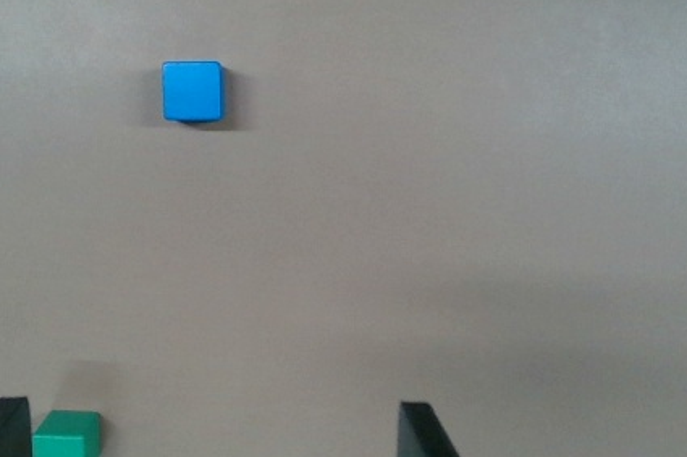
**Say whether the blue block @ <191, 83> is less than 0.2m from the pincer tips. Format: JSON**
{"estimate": false}

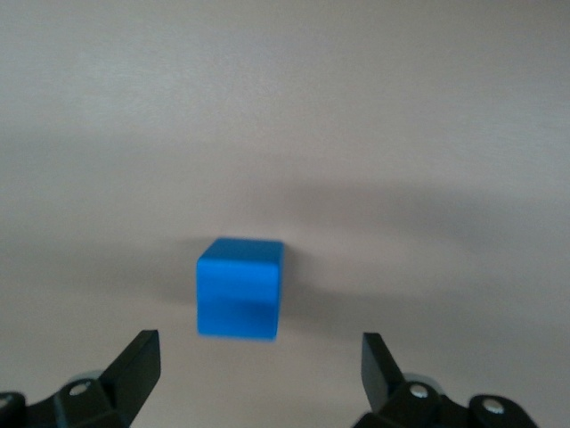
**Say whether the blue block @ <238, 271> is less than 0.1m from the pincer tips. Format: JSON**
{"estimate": true}

